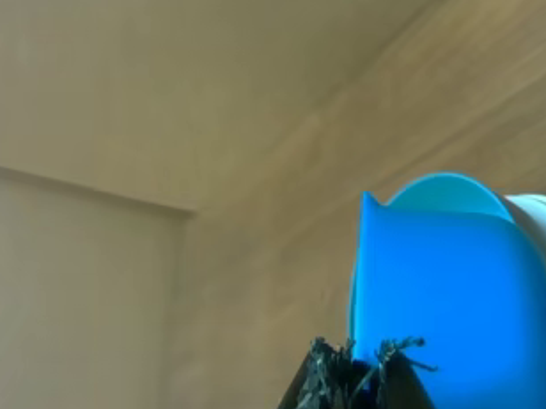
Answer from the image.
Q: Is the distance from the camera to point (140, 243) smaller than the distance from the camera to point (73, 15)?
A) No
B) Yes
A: A)
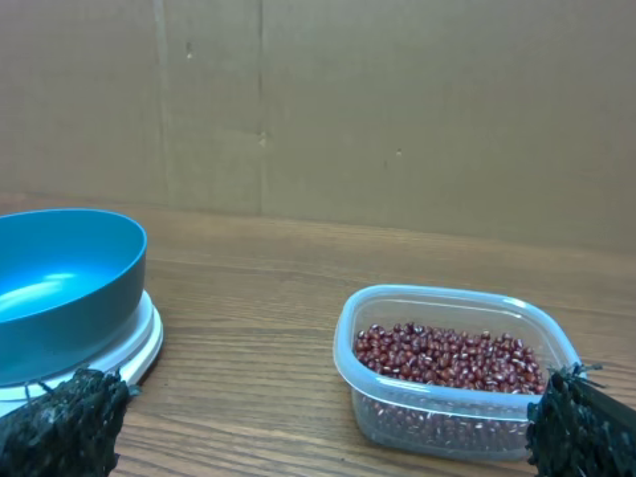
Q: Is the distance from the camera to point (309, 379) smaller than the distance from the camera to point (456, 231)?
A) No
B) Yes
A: B)
